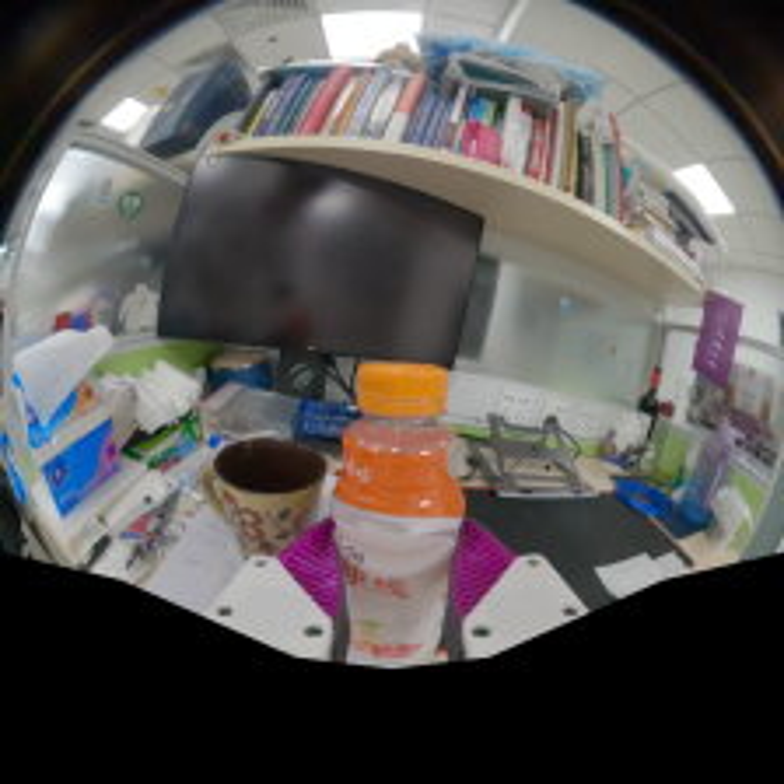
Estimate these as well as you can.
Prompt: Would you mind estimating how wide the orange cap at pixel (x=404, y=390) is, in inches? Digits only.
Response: 0.7

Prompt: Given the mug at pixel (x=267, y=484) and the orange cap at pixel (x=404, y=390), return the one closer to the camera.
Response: orange cap

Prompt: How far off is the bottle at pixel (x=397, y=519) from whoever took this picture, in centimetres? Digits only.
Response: 9.8

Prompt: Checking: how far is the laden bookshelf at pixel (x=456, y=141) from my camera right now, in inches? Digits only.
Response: 14.8

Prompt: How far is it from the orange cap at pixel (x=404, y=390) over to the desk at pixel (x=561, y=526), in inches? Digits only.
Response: 16.5

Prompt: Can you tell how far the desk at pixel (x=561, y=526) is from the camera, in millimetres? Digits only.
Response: 373

